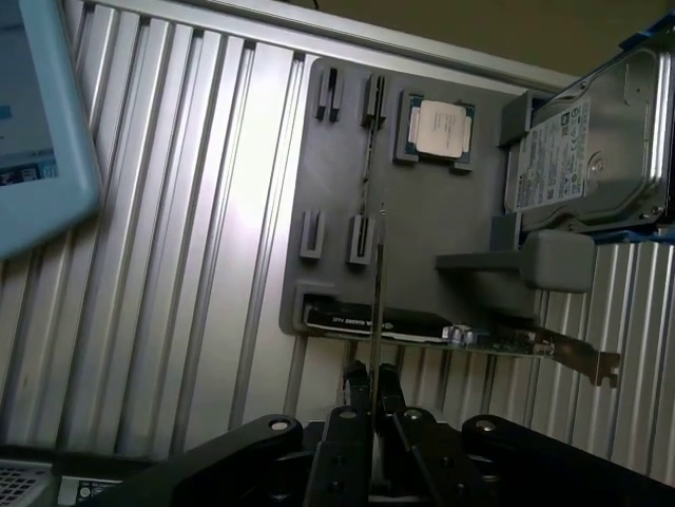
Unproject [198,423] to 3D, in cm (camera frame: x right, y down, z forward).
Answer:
(-10.3, 12.3, 30.8)

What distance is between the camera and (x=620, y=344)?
0.363 m

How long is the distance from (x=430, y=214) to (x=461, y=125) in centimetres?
7.3

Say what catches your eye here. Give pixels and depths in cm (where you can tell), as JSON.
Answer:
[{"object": "grey tray", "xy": [423, 217], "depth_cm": 32.6}, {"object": "processor", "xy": [441, 129], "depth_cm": 31.7}, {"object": "drive", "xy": [584, 147], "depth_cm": 24.3}, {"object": "card", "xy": [475, 339], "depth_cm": 26.0}, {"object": "slatted table", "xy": [191, 264], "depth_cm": 31.2}, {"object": "ram", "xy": [378, 284]}]

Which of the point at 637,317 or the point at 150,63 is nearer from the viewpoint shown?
the point at 150,63

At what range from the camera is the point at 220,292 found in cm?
31.5

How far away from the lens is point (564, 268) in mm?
193

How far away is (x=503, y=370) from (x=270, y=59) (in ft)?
1.038

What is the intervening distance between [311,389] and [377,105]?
8.63 inches

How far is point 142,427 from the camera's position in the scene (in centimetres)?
30.1

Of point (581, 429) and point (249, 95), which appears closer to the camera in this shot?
point (249, 95)

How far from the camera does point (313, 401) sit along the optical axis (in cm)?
32.2

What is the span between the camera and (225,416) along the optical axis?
31.1 cm

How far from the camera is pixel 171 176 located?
31.2 centimetres

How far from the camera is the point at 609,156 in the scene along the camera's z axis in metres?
0.223

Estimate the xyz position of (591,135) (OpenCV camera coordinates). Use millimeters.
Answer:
(148, -71, 239)

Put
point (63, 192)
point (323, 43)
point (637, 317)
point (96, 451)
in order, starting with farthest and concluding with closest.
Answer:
point (637, 317), point (323, 43), point (96, 451), point (63, 192)

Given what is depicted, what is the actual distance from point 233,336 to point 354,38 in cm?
25.7
